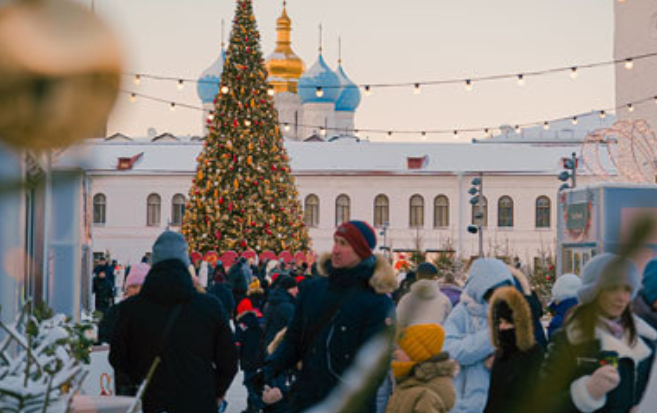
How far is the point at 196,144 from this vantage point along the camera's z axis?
194 feet

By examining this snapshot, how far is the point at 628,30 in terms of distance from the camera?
39.5 metres

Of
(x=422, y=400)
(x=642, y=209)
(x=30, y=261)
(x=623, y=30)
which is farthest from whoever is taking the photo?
(x=623, y=30)

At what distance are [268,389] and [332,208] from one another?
162ft

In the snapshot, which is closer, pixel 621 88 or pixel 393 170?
pixel 621 88

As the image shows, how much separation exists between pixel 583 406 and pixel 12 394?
2492 millimetres

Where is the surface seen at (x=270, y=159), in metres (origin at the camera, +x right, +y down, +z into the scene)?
(-1.82, -1.47, 34.46)

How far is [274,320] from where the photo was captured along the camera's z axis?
906 centimetres

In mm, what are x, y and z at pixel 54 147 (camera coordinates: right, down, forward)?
(-168, -36, 672)

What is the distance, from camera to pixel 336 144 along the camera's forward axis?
188ft

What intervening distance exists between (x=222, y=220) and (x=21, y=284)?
2816 centimetres

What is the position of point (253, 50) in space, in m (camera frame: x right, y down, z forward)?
(-2.36, -4.89, 34.37)

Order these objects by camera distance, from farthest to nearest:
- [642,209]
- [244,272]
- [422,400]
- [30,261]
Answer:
[244,272] > [30,261] > [422,400] > [642,209]

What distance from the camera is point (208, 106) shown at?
6114 centimetres

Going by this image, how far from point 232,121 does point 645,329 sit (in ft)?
98.5

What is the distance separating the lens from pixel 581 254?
16382 millimetres

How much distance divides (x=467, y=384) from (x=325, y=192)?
1934 inches

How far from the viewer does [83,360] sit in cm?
650

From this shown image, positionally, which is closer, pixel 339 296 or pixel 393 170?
pixel 339 296

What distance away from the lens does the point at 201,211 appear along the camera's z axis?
33.7m

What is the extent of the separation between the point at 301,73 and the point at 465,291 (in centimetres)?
6021

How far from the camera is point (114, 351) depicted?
17.1ft
